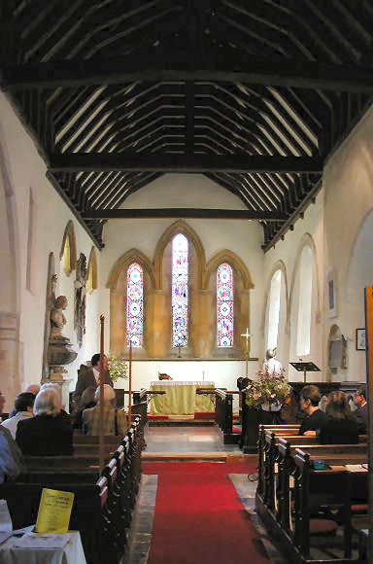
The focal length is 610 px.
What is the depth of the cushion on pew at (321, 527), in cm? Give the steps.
Endpoints: (309, 526), (337, 526)
True size ≈ 21.1 cm
Size in the image = 337 − 309 = 28 px
Distance from the camera = focal length × true size / size in the image = 610 × 21.1 / 28 = 459.7 cm
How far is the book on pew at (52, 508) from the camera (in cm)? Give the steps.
Endpoints: (57, 490), (49, 533)
True size ≈ 18.2 cm
Size in the image = √((57 − 49)² + (533 − 490)²) = 44 px
Distance from the camera = focal length × true size / size in the image = 610 × 18.2 / 44 = 252.3 cm
